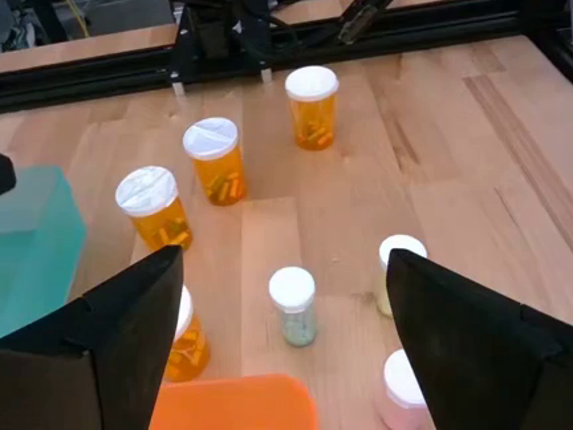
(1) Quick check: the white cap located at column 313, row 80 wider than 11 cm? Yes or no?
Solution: no
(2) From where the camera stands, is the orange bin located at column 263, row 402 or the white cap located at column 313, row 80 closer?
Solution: orange bin
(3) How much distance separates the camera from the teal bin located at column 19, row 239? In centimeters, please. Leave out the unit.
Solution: 40.1
